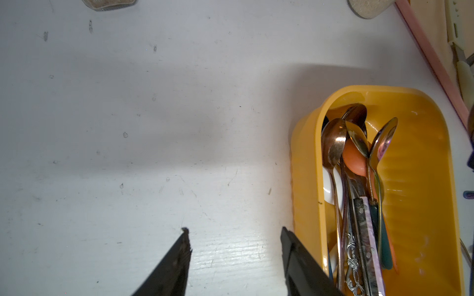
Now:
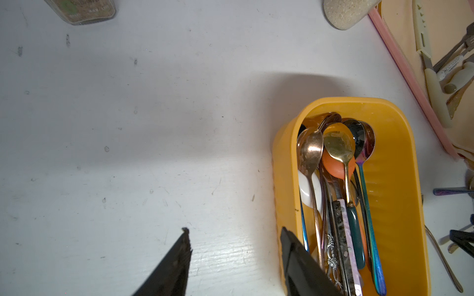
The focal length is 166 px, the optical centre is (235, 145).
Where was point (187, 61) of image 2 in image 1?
[205, 49]
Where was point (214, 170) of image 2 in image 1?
[230, 161]
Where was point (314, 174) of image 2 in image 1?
[335, 169]
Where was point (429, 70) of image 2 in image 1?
[462, 63]
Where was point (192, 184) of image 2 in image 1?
[208, 174]
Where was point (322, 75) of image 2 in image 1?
[345, 66]
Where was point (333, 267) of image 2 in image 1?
[354, 268]
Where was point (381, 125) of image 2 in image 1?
[410, 118]
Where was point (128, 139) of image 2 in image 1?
[146, 125]
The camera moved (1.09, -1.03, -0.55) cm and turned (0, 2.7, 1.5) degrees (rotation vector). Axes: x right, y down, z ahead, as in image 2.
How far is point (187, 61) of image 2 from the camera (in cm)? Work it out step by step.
Match in image 1: (205, 49)
Lens distortion: small, but non-square pixels can throw off triangulation
Depth ≈ 19.6 cm
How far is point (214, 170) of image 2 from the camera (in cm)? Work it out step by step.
Match in image 1: (230, 161)
Lens distortion: small
Corrected for the turn = (230, 161) rotated by (0, -2.7, -1.5) degrees = (223, 161)
Disparity in x = 223 − 214 = 9 px, too small to triangulate
Depth ≈ 19.6 cm
